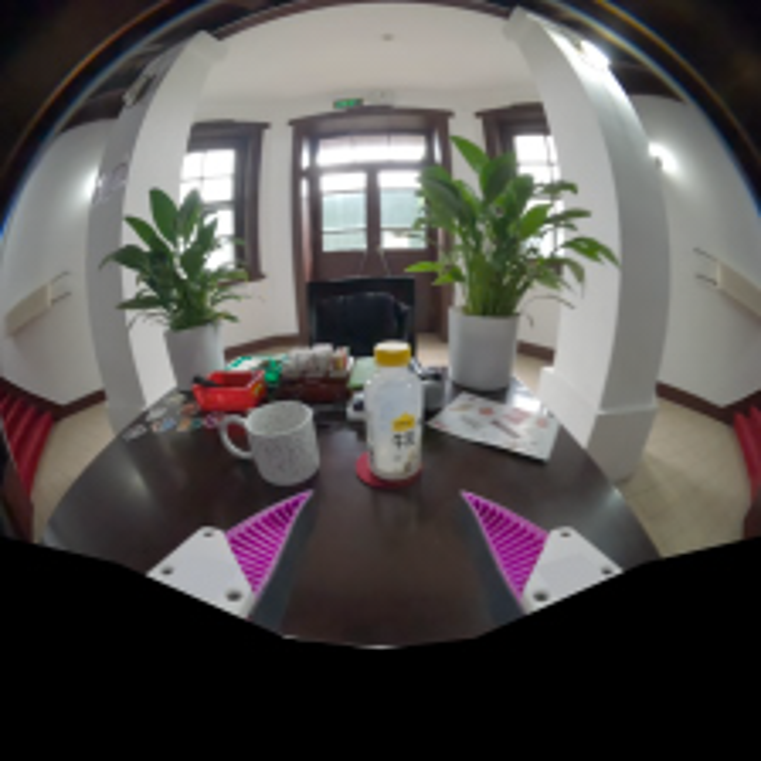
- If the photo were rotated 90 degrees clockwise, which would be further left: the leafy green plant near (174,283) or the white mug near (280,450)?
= the white mug
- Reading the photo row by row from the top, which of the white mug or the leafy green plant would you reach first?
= the leafy green plant
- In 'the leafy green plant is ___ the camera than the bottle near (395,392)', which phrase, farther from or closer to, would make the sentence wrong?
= closer to
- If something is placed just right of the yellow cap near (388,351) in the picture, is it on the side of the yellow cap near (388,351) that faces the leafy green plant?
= no
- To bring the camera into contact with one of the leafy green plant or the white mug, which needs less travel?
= the white mug
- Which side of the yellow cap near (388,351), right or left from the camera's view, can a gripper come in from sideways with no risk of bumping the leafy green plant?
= right
